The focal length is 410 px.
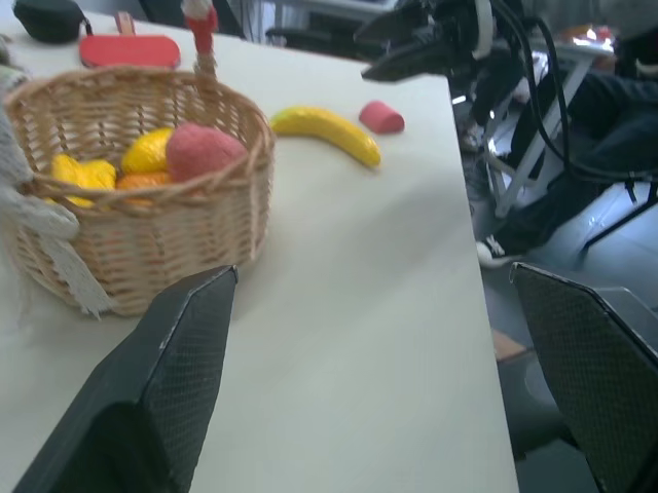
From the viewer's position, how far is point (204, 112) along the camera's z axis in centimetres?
36.4

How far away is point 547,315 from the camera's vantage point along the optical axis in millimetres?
87

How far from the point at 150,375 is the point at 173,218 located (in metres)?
0.18

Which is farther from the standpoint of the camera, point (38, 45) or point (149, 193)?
point (38, 45)

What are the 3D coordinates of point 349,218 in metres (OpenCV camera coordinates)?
(0.020, -0.029, 0.396)

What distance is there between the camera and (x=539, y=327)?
92mm

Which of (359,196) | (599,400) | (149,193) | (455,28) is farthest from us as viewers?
(359,196)

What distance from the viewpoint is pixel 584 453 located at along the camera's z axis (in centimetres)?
7.6

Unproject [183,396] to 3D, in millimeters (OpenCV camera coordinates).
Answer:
(-24, 25, 67)

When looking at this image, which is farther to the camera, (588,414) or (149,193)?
(149,193)

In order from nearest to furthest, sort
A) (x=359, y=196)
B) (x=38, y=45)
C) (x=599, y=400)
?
1. (x=599, y=400)
2. (x=359, y=196)
3. (x=38, y=45)

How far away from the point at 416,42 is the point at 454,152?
0.23 m

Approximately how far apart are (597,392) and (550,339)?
1.6cm

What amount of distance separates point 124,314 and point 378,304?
0.18 meters

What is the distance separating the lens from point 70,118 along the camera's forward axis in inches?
12.23

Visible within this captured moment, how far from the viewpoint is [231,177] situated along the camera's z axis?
243 millimetres

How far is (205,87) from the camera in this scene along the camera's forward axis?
35.2cm

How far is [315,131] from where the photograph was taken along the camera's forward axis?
0.50 meters

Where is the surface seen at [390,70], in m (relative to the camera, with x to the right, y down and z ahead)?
(0.051, -0.148, 0.334)

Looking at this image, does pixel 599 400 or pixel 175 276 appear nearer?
pixel 599 400

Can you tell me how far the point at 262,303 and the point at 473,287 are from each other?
0.595 feet

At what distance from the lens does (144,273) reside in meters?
0.23

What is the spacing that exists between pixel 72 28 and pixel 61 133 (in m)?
0.46
